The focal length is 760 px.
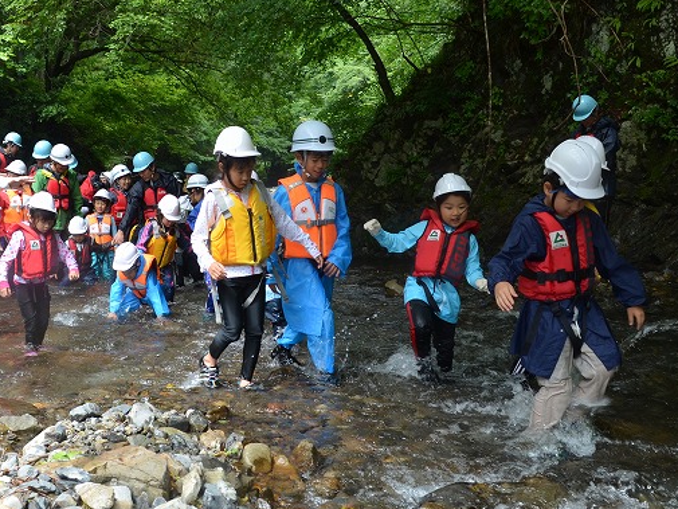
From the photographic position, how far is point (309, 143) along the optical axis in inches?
253

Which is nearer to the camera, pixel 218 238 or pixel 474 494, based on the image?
pixel 474 494

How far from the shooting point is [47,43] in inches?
728

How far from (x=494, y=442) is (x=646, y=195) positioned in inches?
264

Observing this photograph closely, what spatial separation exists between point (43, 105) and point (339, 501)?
1916 cm

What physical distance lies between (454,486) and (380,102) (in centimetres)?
1405

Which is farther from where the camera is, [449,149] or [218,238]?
[449,149]

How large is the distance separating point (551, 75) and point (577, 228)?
8532 mm

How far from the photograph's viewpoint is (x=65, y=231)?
11.0 metres

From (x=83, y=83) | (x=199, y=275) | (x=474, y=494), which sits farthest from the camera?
(x=83, y=83)

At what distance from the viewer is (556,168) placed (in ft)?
15.5

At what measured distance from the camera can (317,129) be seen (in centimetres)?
646

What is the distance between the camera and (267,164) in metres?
34.8

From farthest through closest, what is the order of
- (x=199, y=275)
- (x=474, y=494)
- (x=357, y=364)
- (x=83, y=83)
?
(x=83, y=83)
(x=199, y=275)
(x=357, y=364)
(x=474, y=494)

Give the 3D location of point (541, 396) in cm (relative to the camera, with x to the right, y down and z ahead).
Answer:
(130, 92, 517)

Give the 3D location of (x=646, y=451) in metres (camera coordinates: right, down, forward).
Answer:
(1.96, 1.26, 5.24)

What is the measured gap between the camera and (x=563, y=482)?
4.70 meters

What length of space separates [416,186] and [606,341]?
31.7ft

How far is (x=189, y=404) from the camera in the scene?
580 cm

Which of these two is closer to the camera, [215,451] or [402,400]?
[215,451]

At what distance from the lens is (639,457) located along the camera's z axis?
5.15 metres

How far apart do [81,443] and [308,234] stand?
9.12ft

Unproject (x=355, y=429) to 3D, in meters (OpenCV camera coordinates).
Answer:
(0.10, 1.24, 5.52)
